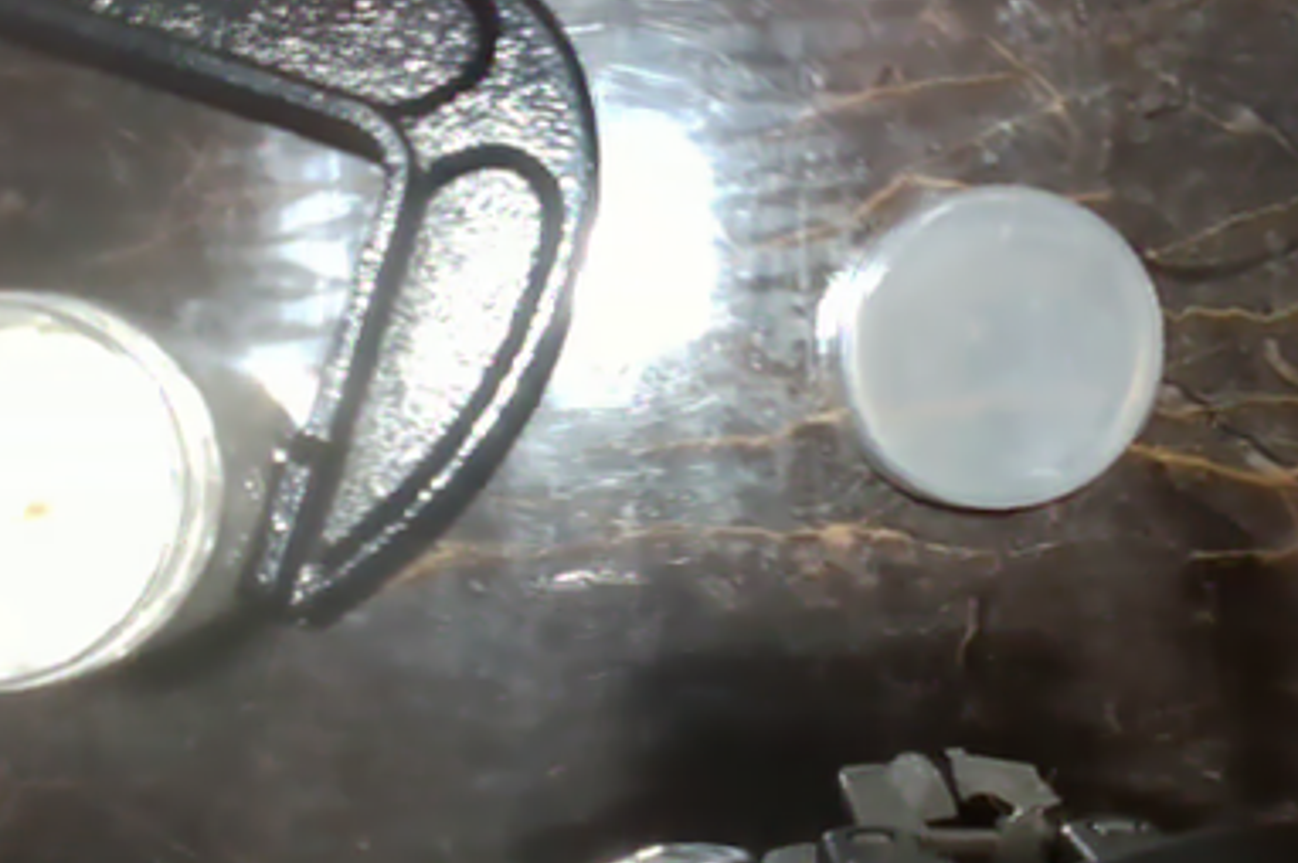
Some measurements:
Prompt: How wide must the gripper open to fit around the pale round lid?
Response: I'd say 6.4 cm.

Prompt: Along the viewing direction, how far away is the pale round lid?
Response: The depth is 30.5 cm.

